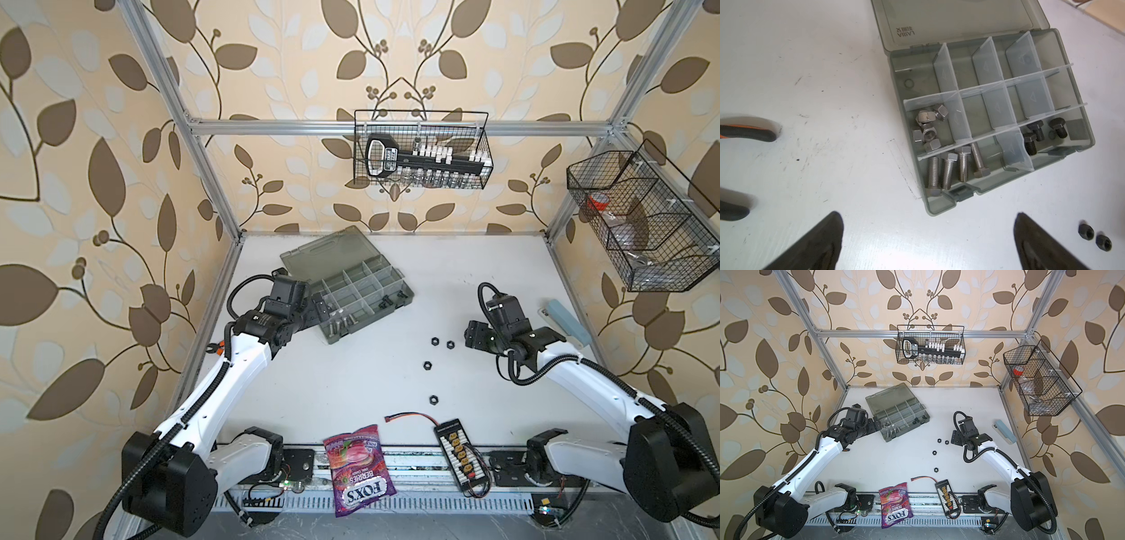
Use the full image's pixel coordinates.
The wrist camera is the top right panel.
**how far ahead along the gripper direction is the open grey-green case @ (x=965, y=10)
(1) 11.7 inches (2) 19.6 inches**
1

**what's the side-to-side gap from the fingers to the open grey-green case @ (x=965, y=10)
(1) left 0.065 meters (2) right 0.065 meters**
2

